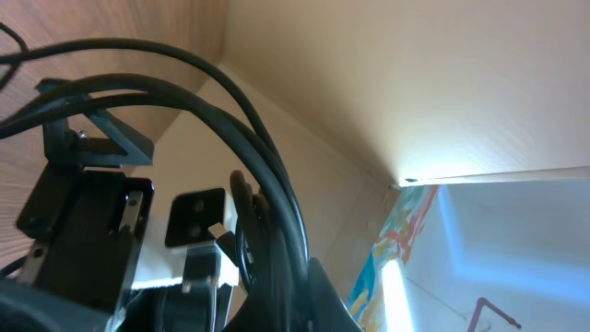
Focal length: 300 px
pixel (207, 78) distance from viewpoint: 92 cm
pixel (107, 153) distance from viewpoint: 20 cm
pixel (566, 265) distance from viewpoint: 147 cm
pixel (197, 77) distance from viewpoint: 83 cm
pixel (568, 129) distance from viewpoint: 47 cm
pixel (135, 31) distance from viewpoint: 43 cm
